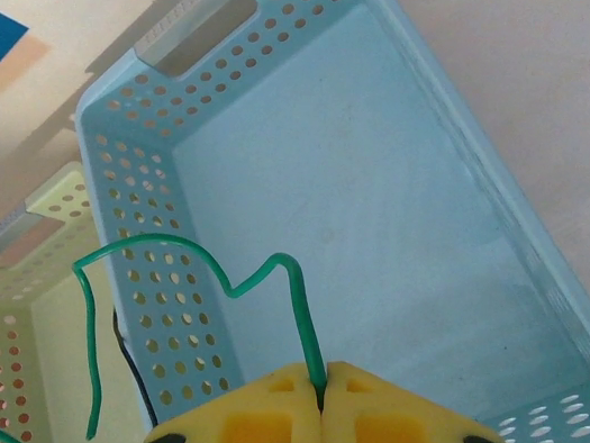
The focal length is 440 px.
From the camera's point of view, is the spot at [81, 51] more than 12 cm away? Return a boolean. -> True
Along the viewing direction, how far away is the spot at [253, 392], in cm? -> 7.7 cm.
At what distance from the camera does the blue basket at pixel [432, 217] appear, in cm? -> 25.2 cm.
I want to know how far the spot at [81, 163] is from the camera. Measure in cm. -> 30.1 cm.
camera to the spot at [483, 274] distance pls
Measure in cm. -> 23.3 cm.
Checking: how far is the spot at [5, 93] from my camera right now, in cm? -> 30.4 cm.
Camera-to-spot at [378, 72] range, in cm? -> 28.3 cm.
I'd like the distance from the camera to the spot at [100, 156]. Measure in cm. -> 30.1 cm.
